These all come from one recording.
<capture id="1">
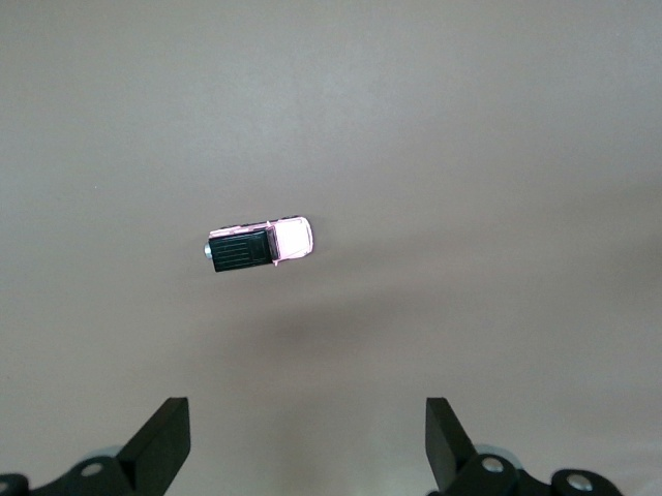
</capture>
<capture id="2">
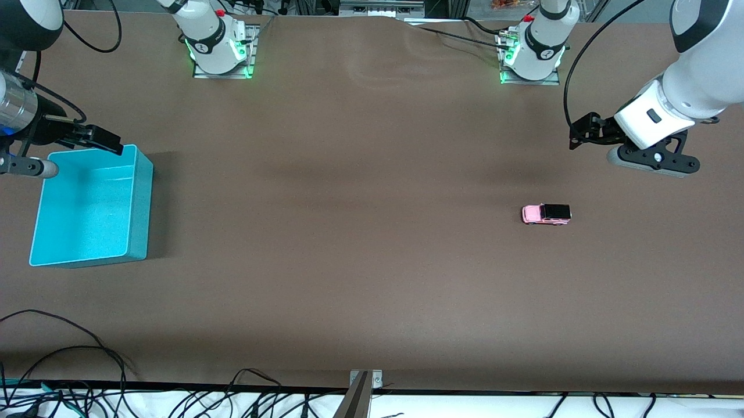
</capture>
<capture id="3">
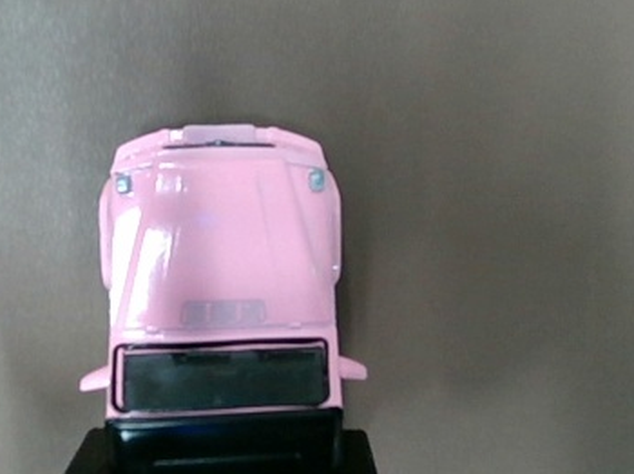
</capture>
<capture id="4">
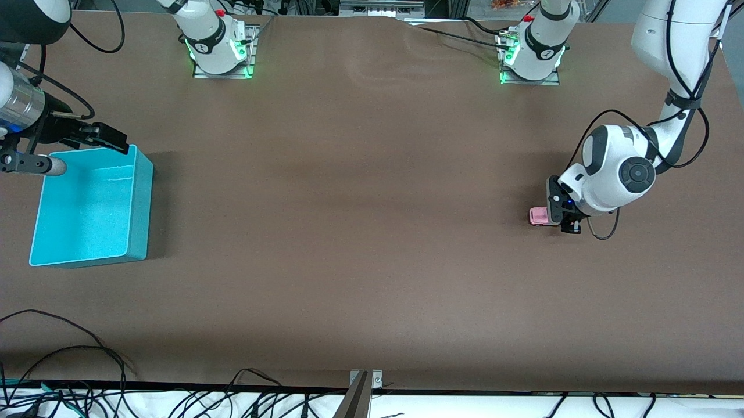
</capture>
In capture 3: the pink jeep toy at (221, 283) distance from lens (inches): 5.3
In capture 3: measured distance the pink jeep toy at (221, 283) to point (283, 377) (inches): 0.8
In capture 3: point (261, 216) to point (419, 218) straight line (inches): 2.0
